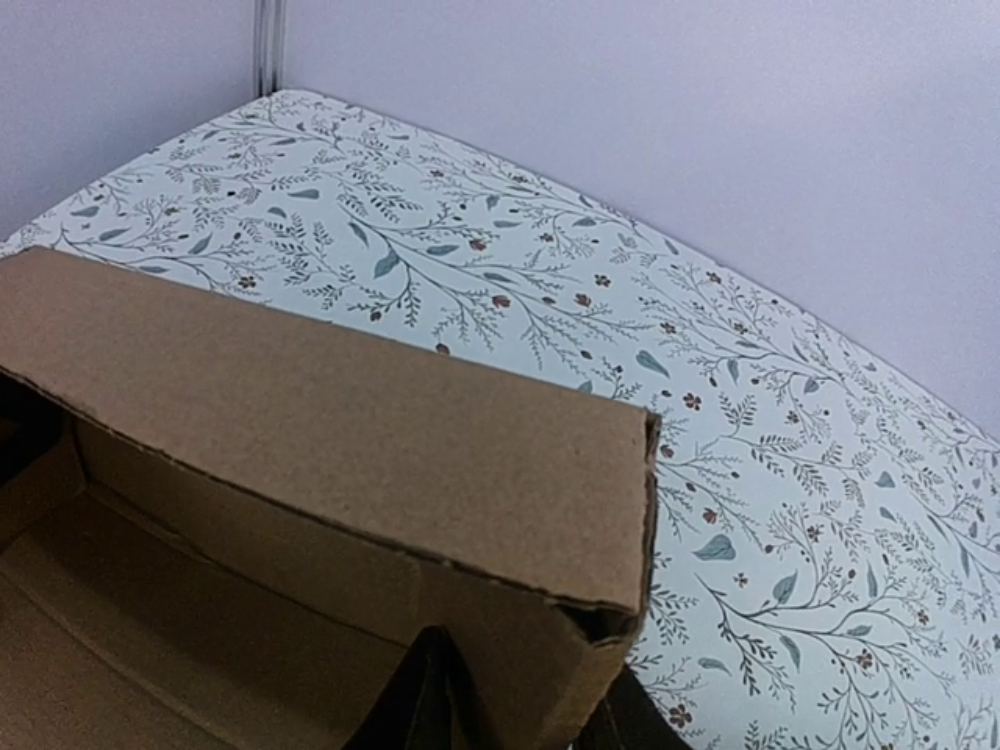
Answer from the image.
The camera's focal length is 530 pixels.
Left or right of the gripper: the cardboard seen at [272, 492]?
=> I'm going with left.
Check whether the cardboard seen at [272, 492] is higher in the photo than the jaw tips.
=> Yes.
